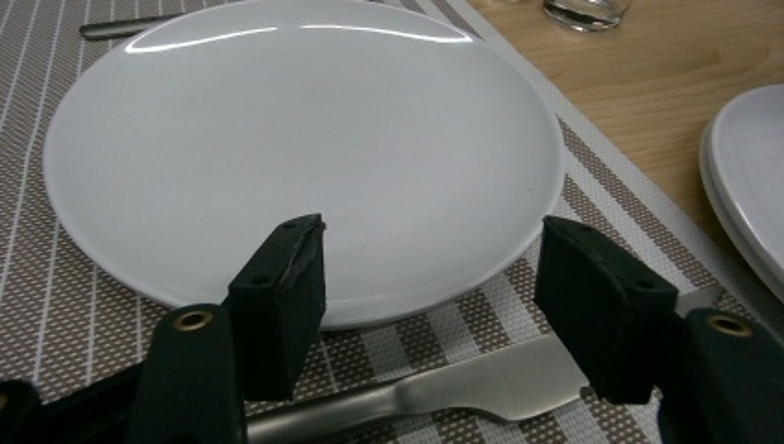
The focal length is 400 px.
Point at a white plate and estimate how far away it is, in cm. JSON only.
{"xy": [296, 139], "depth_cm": 21.8}
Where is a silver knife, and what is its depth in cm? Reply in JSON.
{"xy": [463, 389], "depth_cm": 12.9}
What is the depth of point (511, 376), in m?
0.133
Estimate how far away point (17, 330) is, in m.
0.136
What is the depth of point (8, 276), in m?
0.148
